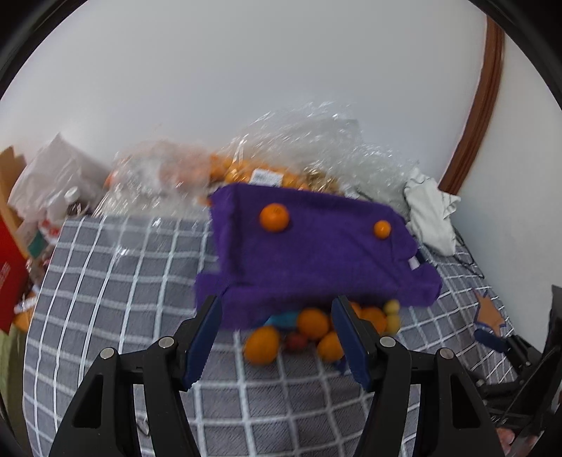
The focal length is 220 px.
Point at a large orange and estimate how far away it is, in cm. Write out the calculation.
Pixel: (274, 216)
Opposite edges: (259, 217), (289, 217)
Size in pixels = 289 − 259 = 30 px
Actual size ≈ 4.4 cm
Depth = focal length × actual size ÷ size in pixels = 220 × 4.4 ÷ 30 = 32.3 cm
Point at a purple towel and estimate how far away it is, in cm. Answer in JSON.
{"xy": [328, 252], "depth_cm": 31.8}
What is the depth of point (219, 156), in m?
0.403
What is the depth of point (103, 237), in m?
0.238
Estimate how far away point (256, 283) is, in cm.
25.1
